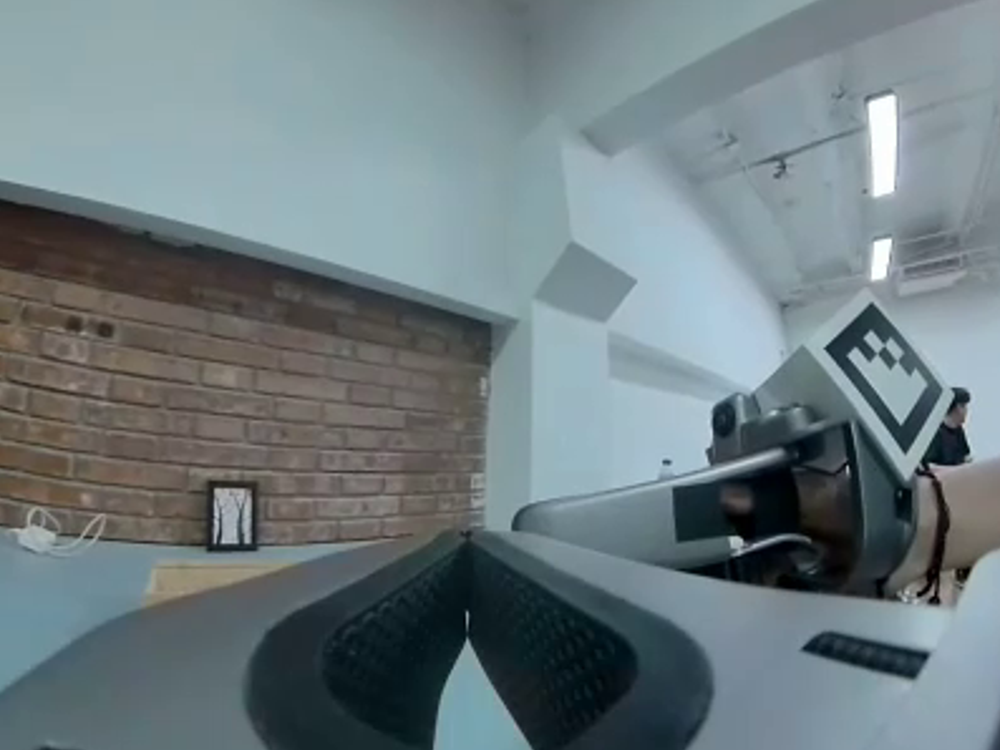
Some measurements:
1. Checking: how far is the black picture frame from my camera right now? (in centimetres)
Approx. 67.8 cm
